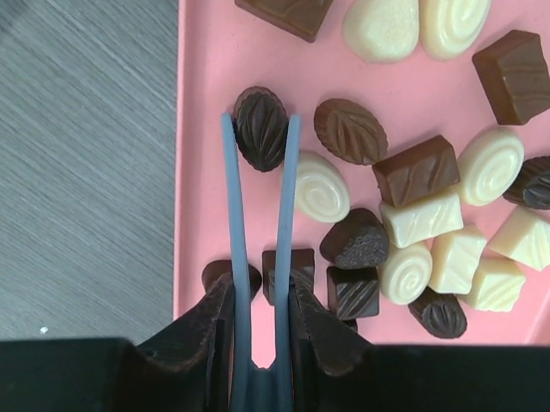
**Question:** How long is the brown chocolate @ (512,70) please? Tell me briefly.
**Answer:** Looks like 3.6 centimetres.

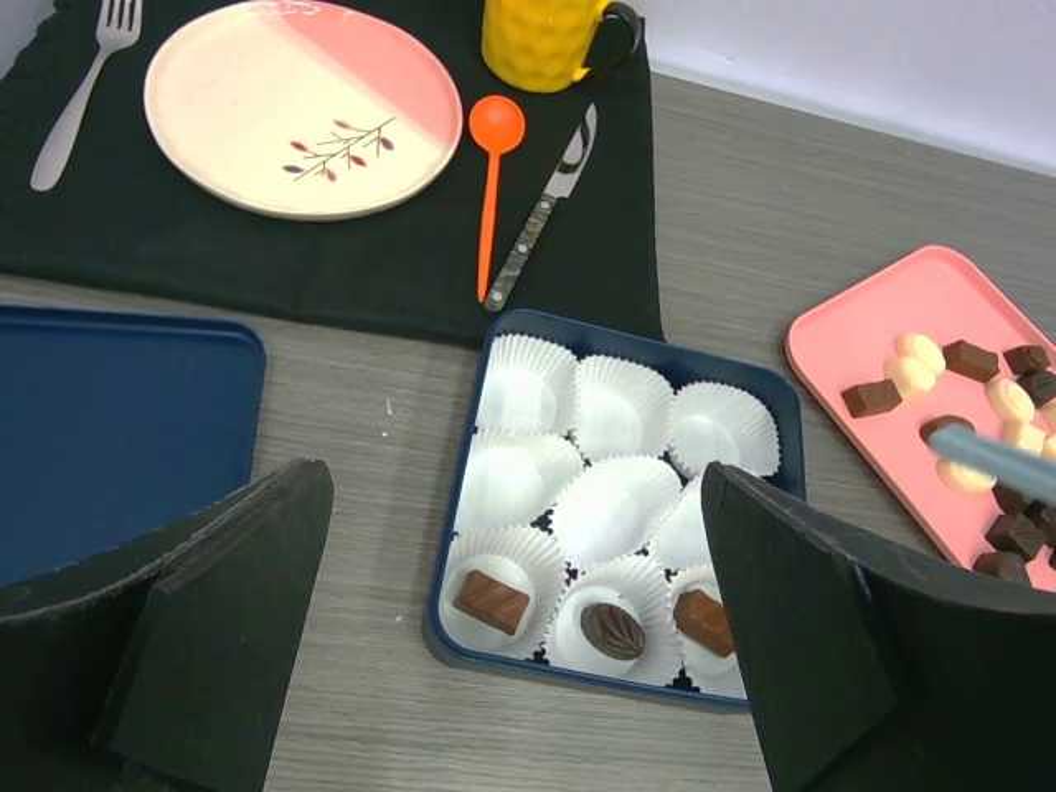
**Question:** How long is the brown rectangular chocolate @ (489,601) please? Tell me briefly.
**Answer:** Looks like 3.3 centimetres.

